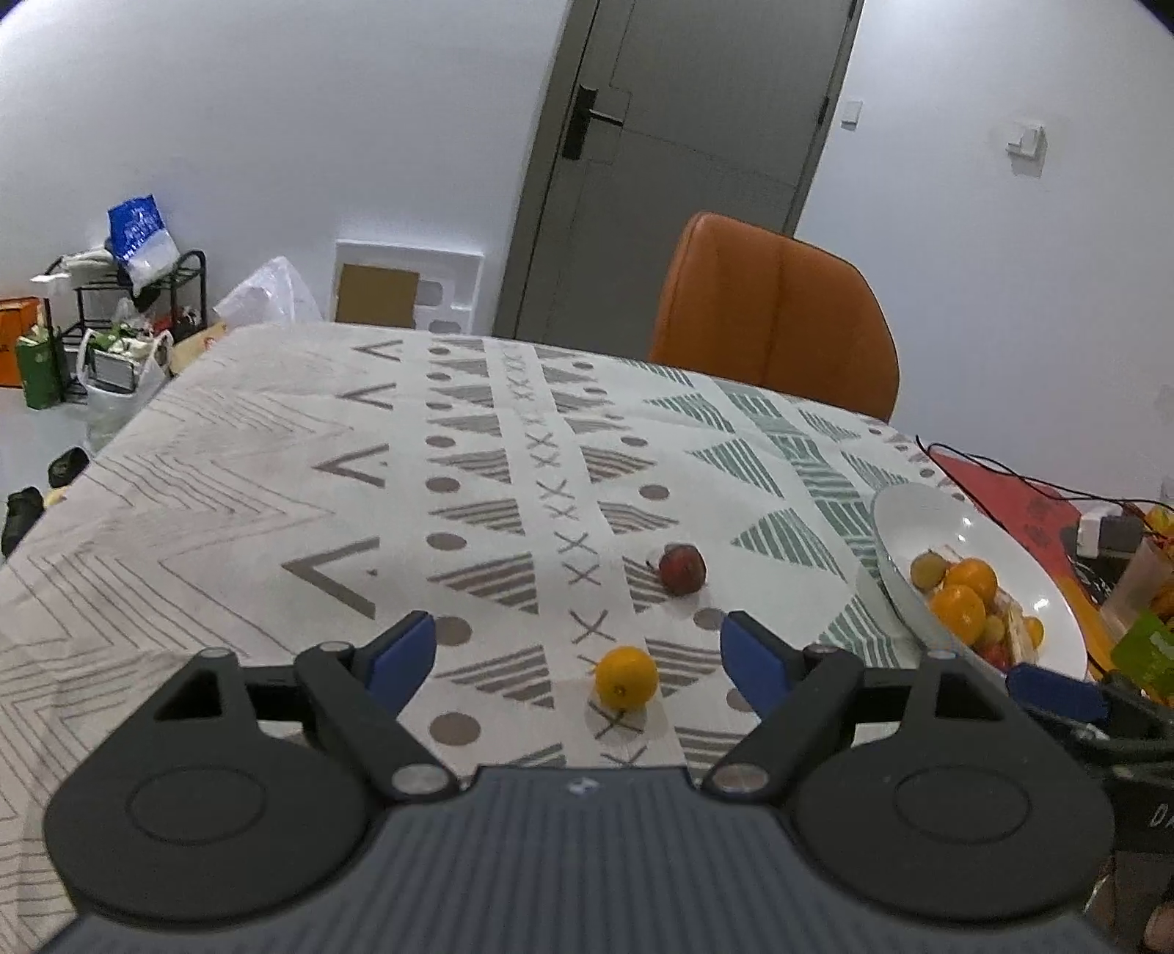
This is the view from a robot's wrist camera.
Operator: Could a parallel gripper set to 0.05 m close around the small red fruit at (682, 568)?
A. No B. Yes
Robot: B.
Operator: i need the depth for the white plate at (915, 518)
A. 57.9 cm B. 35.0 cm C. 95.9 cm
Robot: B.
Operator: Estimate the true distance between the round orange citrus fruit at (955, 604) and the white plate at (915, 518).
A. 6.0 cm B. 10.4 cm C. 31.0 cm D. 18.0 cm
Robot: B.
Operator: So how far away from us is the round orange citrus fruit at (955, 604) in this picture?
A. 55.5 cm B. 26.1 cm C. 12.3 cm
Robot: B.
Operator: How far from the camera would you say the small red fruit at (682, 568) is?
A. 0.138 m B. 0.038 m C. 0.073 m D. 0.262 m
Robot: D.
